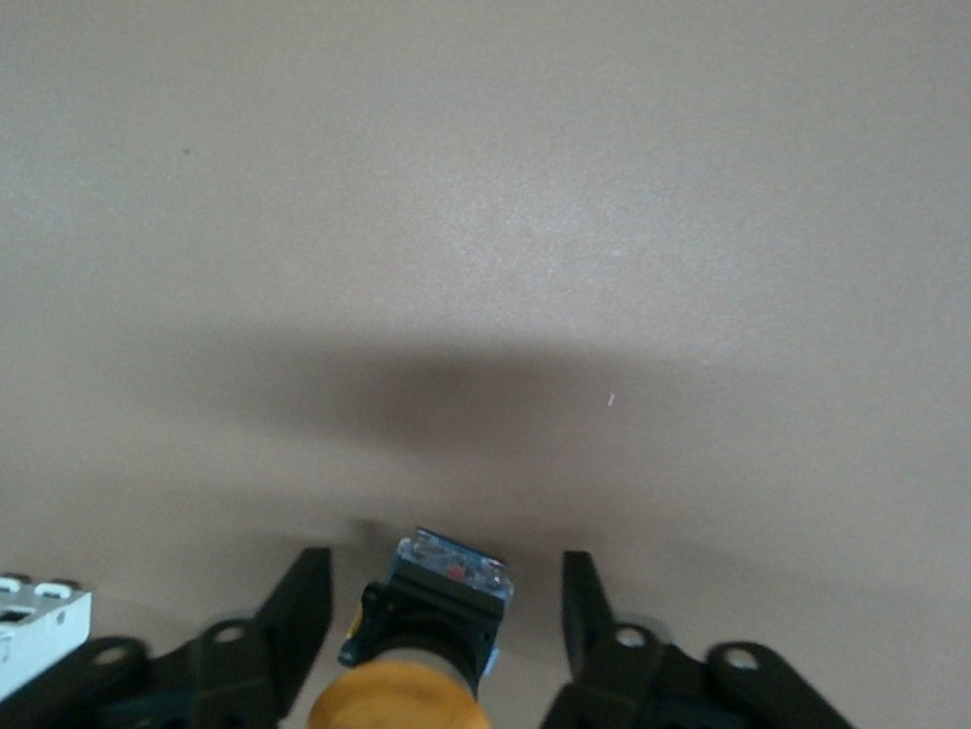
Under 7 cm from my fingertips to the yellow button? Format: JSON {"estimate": true}
